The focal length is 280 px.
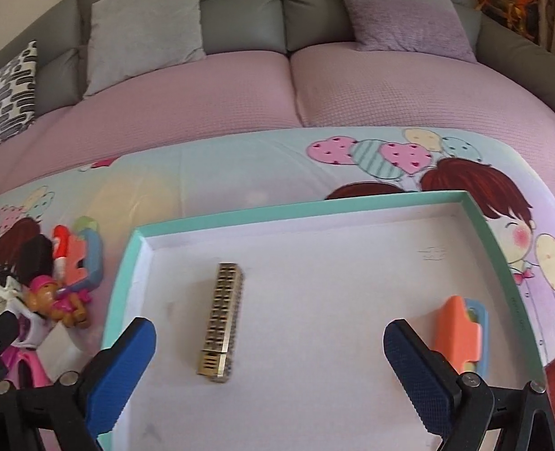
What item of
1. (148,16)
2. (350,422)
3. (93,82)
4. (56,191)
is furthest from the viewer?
(93,82)

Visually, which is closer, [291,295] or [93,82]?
[291,295]

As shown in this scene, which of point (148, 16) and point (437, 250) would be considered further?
point (148, 16)

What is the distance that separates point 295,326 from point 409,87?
466 mm

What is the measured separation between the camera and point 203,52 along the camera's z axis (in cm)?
66.0

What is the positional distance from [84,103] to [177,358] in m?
0.80

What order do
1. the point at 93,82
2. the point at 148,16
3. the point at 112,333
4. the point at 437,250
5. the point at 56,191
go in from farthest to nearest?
the point at 93,82 > the point at 148,16 > the point at 56,191 > the point at 437,250 > the point at 112,333

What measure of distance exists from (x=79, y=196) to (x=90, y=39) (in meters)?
0.72

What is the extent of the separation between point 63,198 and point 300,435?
1.331 feet

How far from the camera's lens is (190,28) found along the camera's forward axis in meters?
0.62

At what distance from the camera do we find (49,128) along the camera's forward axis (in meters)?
0.58

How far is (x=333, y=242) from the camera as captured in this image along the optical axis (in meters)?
0.22

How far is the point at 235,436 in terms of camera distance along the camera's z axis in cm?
13.3

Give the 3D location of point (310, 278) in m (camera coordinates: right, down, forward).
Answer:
(0.024, 0.039, 0.201)

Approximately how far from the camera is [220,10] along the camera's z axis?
0.66 m

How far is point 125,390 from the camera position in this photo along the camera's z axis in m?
0.07

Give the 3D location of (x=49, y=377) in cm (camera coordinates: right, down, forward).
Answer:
(-18.3, 12.0, 13.9)

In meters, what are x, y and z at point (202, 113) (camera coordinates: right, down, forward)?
(-0.124, -0.191, 0.431)

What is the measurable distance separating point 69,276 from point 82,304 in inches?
1.33

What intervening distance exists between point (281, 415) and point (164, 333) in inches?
4.06

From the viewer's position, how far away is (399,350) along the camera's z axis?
0.09 metres

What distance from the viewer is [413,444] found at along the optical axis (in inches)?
4.52

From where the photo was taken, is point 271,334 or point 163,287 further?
point 163,287
